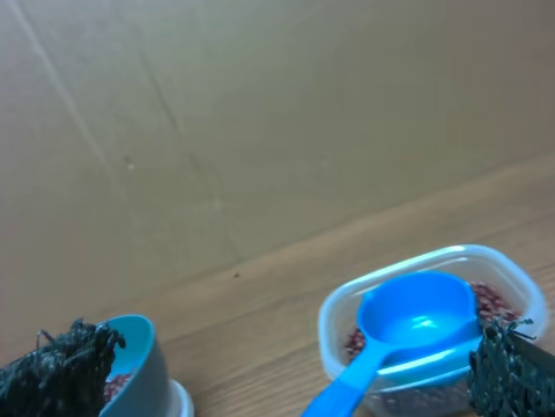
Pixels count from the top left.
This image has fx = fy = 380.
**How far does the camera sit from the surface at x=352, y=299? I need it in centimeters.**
33.1 cm

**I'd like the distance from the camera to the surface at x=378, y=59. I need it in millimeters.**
533 mm

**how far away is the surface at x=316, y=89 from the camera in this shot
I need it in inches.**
21.7 in

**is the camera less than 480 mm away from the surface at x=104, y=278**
nope

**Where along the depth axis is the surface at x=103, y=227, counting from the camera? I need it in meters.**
0.653 m

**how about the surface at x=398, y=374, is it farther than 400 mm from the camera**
nope

